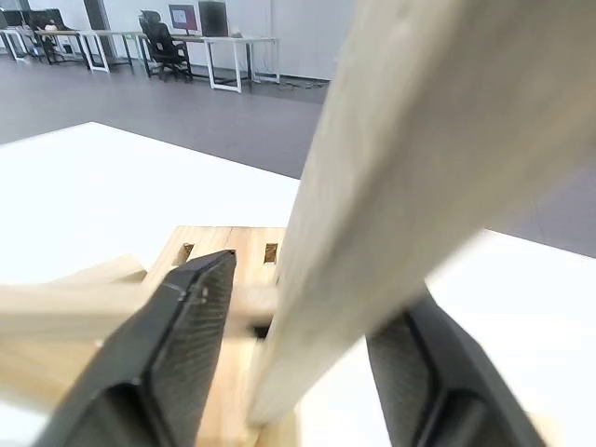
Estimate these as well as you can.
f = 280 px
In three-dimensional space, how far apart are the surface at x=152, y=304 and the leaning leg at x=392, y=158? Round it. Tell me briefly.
2 in

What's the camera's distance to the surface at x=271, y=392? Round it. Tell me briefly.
The camera is 4 in from the surface at x=271, y=392.

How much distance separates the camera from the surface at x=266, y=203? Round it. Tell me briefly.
The camera is 13 in from the surface at x=266, y=203.

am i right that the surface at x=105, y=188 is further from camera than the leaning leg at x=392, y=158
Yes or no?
yes

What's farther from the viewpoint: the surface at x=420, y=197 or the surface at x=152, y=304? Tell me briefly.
The surface at x=152, y=304 is the more distant one.

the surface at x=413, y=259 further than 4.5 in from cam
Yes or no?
no

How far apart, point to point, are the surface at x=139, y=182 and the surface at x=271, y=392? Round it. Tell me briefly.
Straight line: 14 in.

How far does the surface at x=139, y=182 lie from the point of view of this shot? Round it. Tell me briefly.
About 15 in from the camera.

